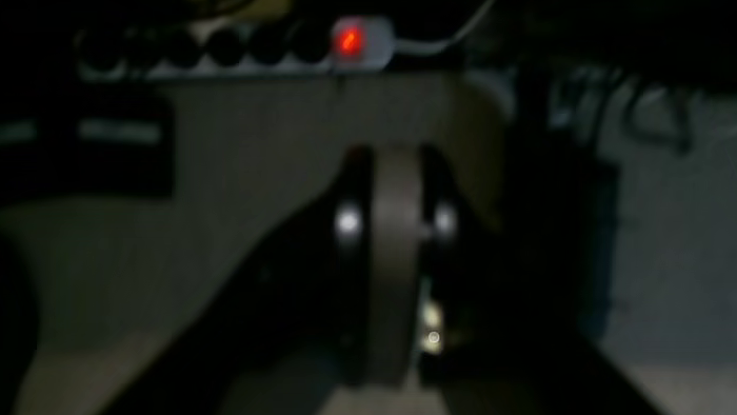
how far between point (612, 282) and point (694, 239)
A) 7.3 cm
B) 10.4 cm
B
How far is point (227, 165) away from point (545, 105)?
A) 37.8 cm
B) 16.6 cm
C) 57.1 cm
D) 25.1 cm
A
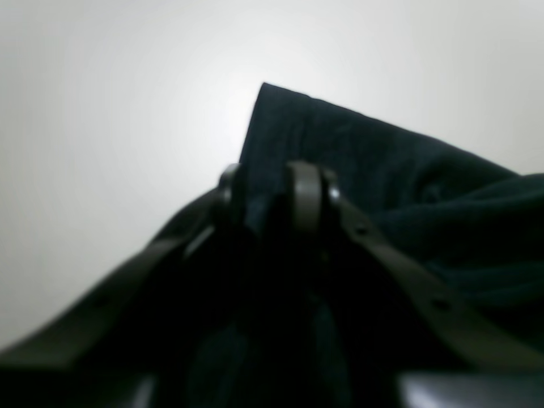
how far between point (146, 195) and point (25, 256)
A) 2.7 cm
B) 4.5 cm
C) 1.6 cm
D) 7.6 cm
B
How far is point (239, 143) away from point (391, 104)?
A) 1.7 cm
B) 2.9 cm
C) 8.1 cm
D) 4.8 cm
C
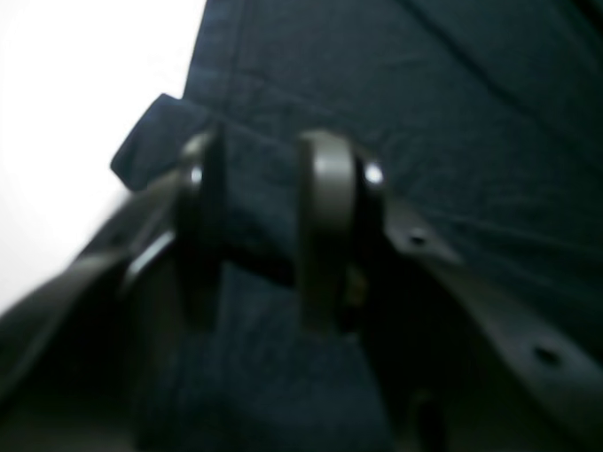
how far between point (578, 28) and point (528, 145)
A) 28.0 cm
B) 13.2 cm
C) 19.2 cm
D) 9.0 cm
B
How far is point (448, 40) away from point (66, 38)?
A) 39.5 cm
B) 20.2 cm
B
